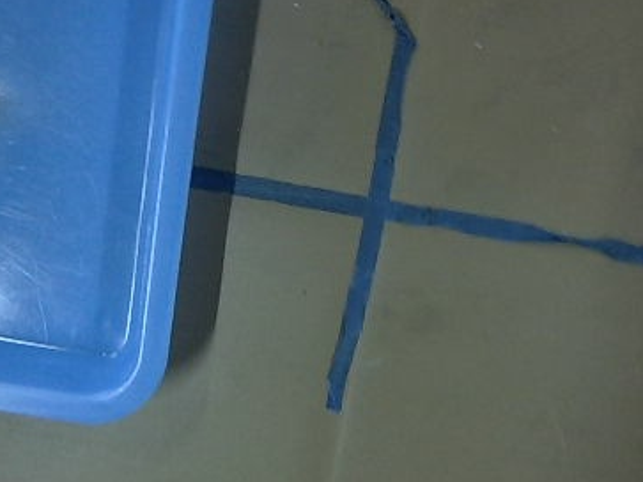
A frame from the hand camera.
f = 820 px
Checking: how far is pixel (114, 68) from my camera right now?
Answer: 369 mm, roughly.
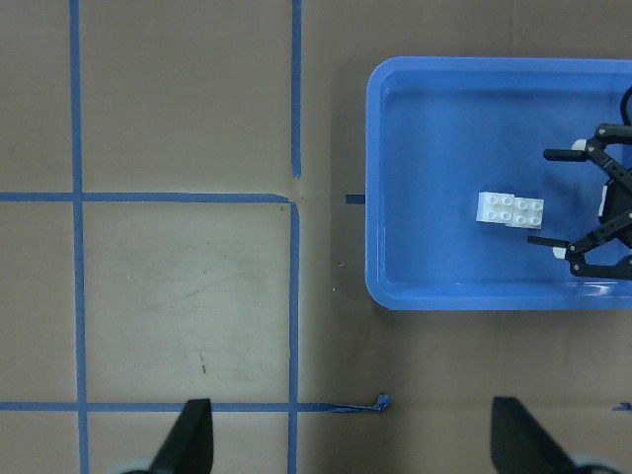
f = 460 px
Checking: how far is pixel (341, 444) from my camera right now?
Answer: 531 mm, roughly.
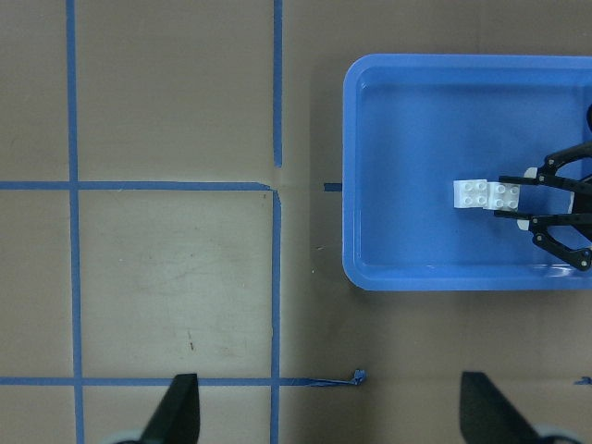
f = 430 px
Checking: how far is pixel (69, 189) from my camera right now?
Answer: 509 mm, roughly.
